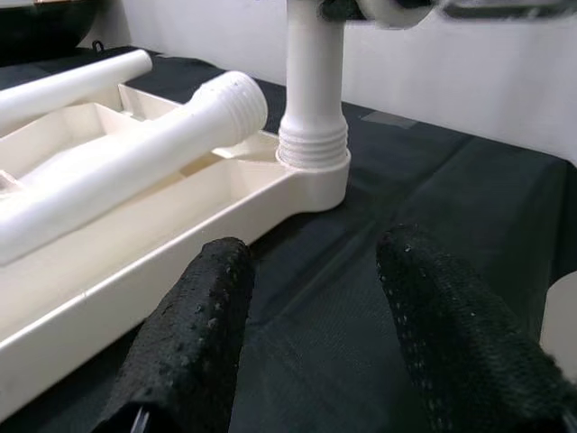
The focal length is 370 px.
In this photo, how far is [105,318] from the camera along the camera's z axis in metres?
0.194

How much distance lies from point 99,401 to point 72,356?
2.7 cm

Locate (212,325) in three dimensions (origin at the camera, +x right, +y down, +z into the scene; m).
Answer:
(-0.014, 0.018, 0.063)

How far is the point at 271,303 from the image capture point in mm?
233

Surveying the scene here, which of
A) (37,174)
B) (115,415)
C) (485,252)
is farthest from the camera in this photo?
(37,174)

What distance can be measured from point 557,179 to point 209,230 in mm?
346

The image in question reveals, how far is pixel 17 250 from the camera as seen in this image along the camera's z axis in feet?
0.674

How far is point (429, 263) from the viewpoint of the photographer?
76 millimetres

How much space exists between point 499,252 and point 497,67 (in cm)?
23.3

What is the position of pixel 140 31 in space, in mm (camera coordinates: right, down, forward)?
(-362, -449, 858)

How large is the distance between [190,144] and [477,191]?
257 mm

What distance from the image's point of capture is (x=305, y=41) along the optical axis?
0.255 m

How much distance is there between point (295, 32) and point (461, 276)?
0.771ft

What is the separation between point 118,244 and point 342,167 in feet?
0.579

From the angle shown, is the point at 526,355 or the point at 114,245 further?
the point at 114,245

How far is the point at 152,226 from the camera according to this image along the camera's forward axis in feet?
0.874

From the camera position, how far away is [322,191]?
0.301m

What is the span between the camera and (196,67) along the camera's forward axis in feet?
2.298

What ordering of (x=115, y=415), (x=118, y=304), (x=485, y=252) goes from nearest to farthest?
(x=115, y=415)
(x=118, y=304)
(x=485, y=252)

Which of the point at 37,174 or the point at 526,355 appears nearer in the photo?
the point at 526,355

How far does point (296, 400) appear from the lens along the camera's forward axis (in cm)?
18.3

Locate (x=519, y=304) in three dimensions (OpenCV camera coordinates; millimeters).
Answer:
(154, 56, 252)

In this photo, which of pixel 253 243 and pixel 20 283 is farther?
pixel 253 243
